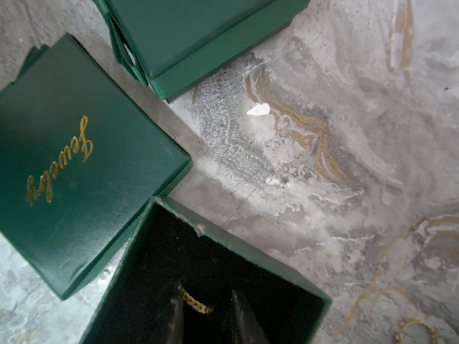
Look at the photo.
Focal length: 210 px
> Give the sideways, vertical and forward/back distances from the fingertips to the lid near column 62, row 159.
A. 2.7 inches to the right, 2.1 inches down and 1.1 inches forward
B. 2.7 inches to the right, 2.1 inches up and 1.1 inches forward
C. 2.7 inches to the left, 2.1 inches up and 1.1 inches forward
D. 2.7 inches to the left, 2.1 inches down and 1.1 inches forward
C
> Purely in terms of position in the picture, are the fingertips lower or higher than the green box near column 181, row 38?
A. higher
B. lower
B
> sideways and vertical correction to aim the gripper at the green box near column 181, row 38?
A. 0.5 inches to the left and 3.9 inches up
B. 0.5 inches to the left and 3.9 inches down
A
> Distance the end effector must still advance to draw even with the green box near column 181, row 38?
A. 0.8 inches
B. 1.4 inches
B
